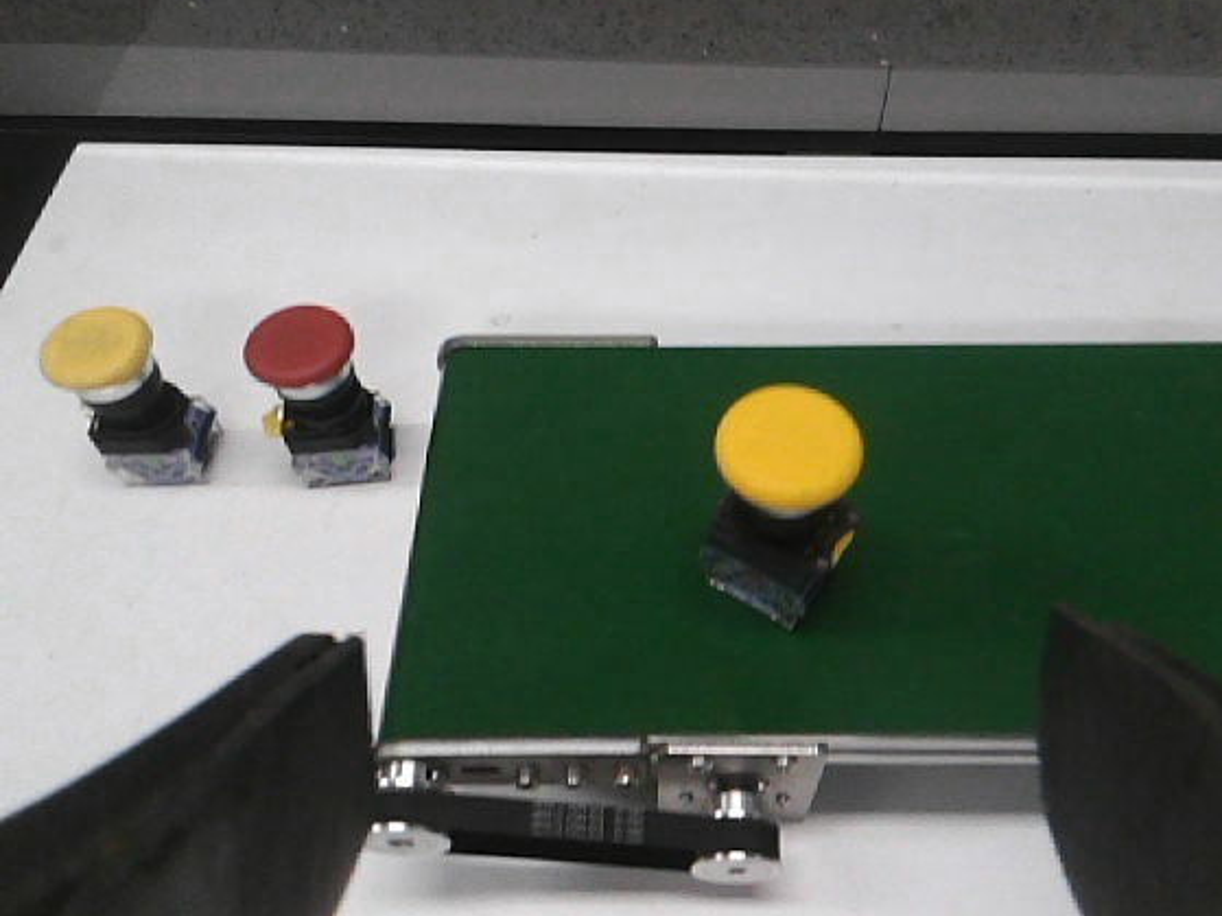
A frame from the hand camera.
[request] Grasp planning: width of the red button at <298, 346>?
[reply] 37 millimetres
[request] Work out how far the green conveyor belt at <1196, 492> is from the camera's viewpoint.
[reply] 356 millimetres
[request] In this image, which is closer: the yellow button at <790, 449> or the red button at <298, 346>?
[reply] The yellow button
